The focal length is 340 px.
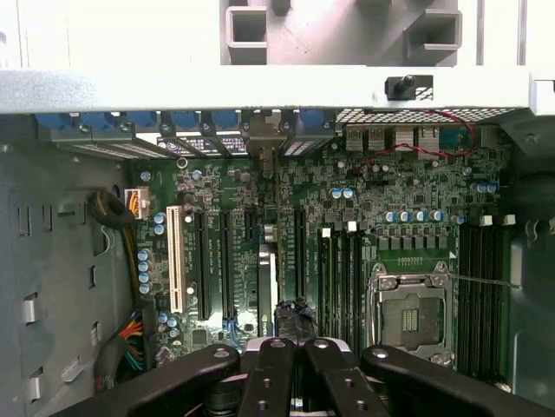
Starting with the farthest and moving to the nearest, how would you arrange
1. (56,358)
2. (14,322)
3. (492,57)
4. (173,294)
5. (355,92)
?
1. (492,57)
2. (173,294)
3. (56,358)
4. (14,322)
5. (355,92)

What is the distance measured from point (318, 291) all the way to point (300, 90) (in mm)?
197

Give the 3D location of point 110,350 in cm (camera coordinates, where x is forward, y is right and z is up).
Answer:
(22.7, -11.1, -9.2)

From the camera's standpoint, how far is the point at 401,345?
295mm

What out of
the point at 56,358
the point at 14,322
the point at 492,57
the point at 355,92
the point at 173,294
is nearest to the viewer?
the point at 355,92

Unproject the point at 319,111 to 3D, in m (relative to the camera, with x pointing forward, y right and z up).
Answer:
(0.162, 0.020, 0.048)

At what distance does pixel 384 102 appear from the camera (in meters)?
0.136

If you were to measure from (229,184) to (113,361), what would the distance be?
5.98 inches

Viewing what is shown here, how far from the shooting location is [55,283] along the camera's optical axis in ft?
0.607

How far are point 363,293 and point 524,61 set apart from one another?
0.839ft

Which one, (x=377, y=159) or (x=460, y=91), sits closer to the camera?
(x=460, y=91)

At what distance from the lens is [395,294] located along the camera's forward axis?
0.290 m

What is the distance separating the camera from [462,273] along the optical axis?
292 millimetres

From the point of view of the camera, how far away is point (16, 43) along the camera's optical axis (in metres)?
0.278

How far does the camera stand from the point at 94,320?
226 millimetres

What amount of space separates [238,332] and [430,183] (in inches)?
8.14

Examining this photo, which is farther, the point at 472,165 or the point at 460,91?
the point at 472,165

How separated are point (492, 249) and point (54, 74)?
1.081ft

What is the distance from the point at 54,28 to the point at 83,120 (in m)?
0.186

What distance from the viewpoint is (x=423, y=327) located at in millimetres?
296

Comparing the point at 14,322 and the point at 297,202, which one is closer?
the point at 14,322

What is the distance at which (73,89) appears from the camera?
129 mm

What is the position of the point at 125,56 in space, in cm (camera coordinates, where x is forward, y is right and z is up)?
(28.4, -12.7, 13.1)
